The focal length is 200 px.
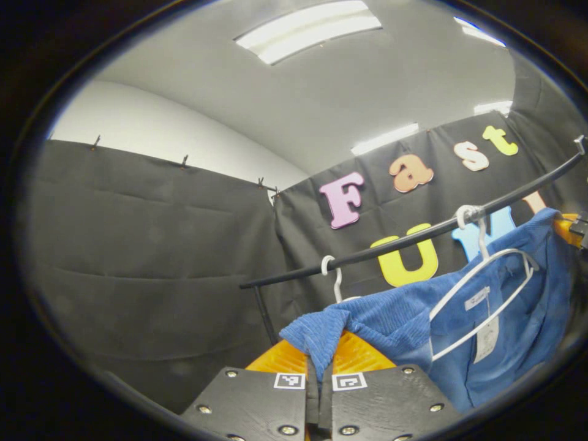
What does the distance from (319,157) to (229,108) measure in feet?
4.752

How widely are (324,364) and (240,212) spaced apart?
113.1 centimetres

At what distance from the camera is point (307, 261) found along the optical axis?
3.597 ft

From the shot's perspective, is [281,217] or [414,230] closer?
[414,230]

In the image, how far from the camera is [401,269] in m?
0.810

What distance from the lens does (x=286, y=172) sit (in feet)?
7.492

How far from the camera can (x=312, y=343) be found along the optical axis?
3.69 inches

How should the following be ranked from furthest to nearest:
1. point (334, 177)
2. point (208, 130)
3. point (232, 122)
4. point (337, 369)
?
point (232, 122), point (208, 130), point (334, 177), point (337, 369)

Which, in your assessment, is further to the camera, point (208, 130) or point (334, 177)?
point (208, 130)

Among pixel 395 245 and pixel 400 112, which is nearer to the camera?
pixel 395 245

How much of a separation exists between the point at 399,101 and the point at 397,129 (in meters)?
0.509

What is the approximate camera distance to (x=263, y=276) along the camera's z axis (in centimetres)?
101.6

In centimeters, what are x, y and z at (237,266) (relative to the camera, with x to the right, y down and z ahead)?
(-29.3, 26.3, 94.3)

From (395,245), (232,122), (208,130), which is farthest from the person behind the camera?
(232,122)

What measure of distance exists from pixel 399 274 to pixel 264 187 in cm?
112.8

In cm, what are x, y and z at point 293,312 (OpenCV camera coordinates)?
(-1.6, 58.6, 99.7)

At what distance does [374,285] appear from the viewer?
0.860 metres

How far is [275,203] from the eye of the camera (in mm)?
1373

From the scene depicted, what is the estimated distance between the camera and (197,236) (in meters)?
0.866

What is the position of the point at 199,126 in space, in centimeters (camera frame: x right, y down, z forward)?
(-93.0, -99.6, 149.9)

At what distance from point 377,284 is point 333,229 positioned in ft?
1.402

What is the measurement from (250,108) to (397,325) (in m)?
2.221

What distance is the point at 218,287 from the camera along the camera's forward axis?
2.648 ft
